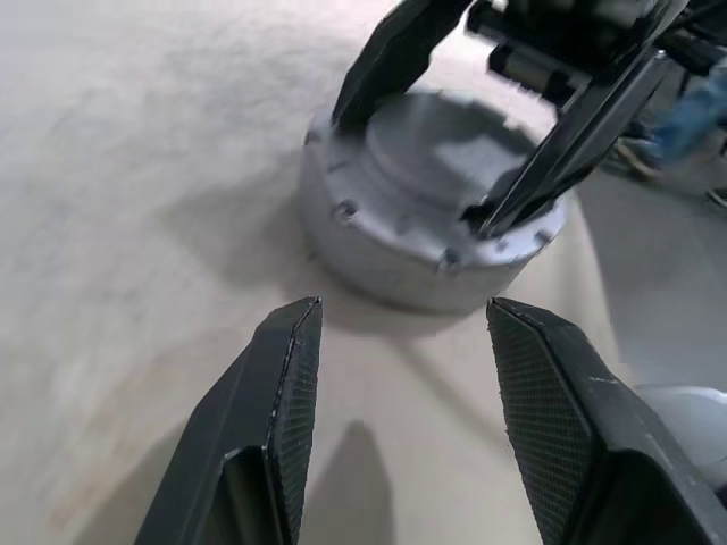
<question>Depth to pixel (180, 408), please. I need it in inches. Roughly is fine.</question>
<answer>4 inches.</answer>
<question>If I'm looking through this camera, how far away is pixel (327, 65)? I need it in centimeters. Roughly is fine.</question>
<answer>27 centimeters.</answer>
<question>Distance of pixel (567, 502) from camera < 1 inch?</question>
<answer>No.</answer>
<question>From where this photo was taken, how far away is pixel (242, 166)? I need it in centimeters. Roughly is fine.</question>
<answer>19 centimeters.</answer>
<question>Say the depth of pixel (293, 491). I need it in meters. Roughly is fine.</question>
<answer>0.07 meters.</answer>
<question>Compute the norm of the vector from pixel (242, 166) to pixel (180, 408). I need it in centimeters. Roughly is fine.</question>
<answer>11 centimeters.</answer>
